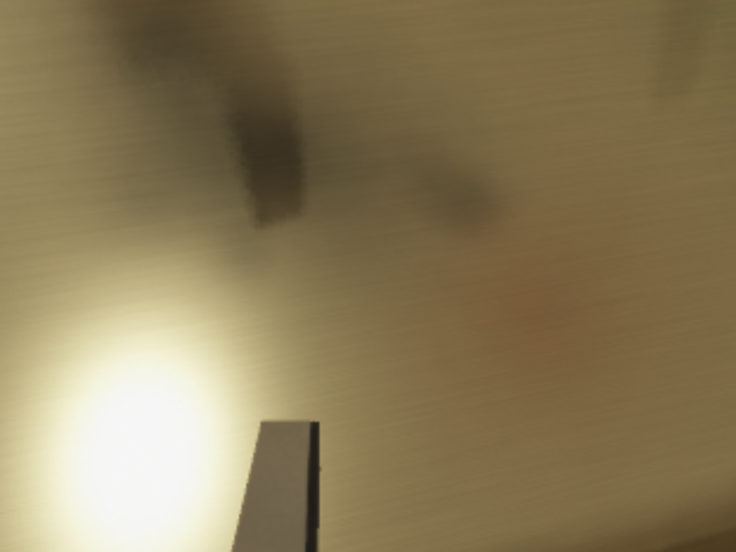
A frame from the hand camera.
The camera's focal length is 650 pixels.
(1) What two moves in the plane at right angles to the fingers would put the TCP in line with the tray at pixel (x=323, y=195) in cm?
Solution: left by 3.4 centimeters, then up by 2.7 centimeters
(2) What two moves in the plane at right angles to the fingers would put the TCP in line with point (x=550, y=534) in cm?
Solution: right by 2.7 centimeters, then down by 7.6 centimeters
(3) How far forward along the gripper's pointing direction does the tray sit relative to the gripper's fingertips in cm?
Solution: 3.5 centimeters
